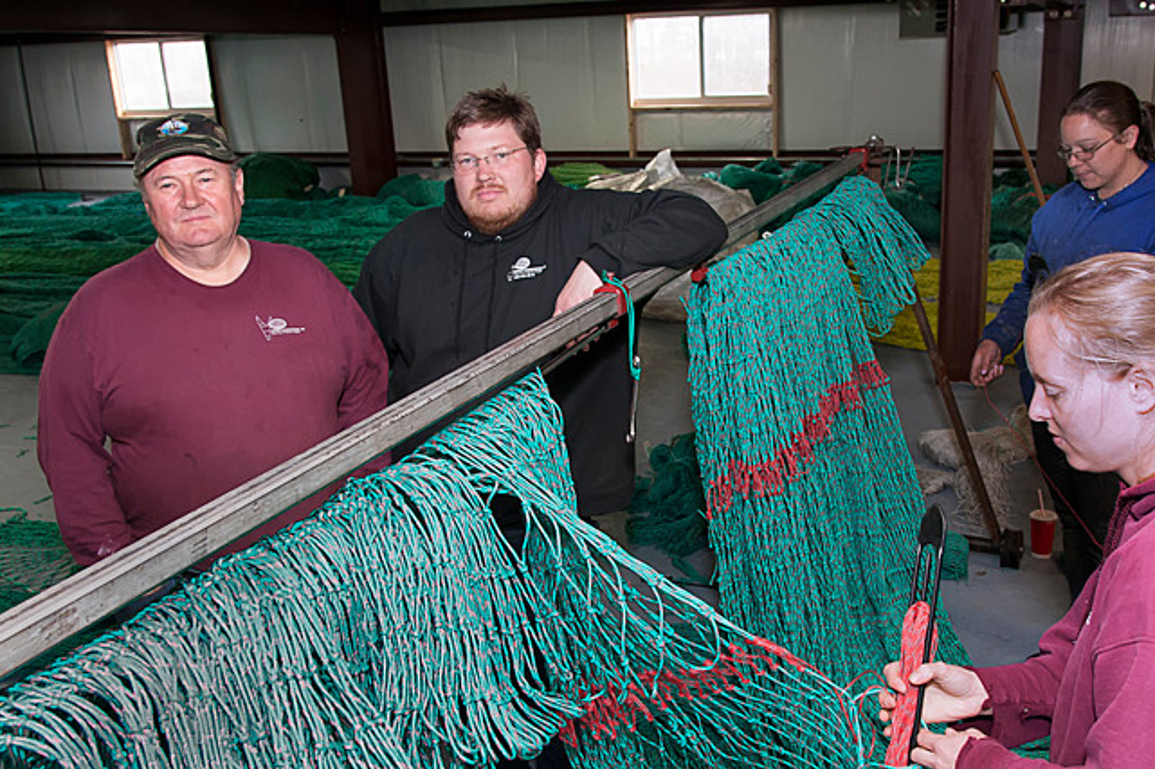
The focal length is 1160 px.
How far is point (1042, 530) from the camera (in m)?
3.680
